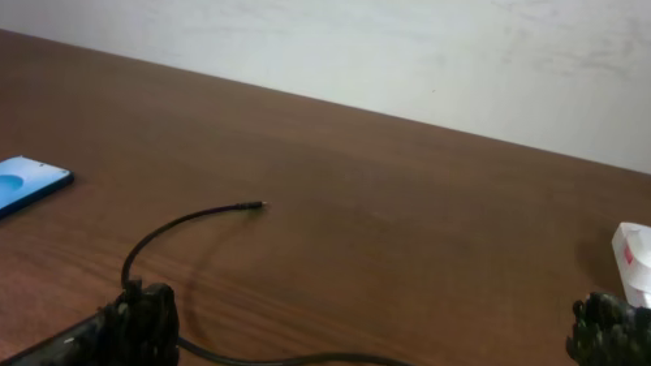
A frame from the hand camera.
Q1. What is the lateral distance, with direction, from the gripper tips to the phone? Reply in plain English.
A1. It's 336 mm left.

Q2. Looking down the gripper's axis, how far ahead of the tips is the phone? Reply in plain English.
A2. Approx. 266 mm.

